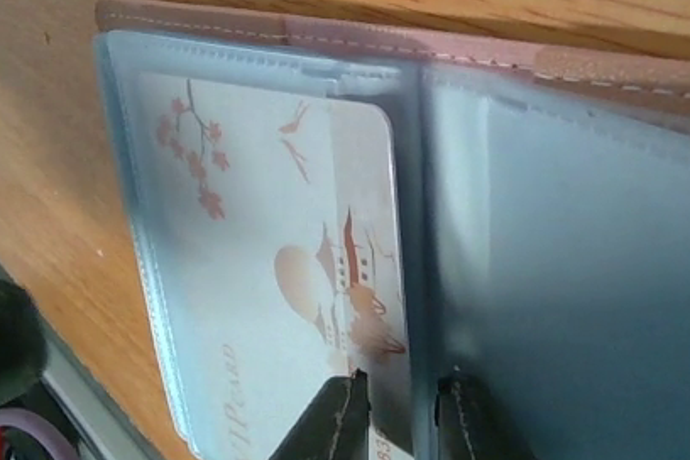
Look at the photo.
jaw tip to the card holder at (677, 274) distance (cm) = 5
